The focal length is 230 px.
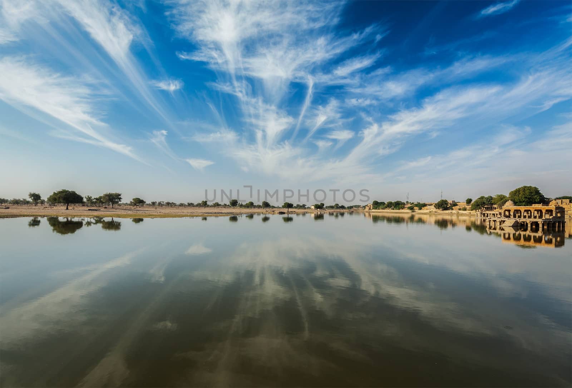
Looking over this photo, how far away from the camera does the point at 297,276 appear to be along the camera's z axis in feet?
57.8

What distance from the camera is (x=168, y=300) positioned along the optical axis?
12773mm

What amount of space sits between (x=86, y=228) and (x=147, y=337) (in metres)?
51.9

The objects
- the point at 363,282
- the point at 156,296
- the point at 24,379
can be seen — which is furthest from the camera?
the point at 363,282

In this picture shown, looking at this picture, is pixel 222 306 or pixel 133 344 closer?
pixel 133 344

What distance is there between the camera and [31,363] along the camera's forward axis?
7.59 metres

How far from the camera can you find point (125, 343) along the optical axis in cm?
873

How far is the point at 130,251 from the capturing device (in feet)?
82.3

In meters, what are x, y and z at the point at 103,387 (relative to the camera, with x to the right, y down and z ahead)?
(-5.27, 5.58, 6.65)

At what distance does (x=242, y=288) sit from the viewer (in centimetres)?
1477

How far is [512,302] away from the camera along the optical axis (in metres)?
13.7

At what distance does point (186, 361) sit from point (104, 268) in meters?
15.9

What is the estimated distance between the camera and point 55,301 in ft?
41.5

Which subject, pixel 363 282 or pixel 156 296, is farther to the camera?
pixel 363 282

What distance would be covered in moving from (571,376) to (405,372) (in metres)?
5.44

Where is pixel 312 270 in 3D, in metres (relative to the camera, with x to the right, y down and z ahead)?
(2.22, 6.48, 19.52)

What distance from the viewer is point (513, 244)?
35594 millimetres

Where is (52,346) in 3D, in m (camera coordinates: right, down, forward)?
(-8.60, 5.63, 8.48)

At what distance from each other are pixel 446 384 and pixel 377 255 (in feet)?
65.5

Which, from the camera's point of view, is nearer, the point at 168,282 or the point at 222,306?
the point at 222,306

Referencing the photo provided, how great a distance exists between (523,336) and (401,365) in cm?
676

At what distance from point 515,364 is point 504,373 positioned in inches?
35.4

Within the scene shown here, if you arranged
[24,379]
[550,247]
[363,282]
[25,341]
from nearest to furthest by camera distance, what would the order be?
[24,379], [25,341], [363,282], [550,247]
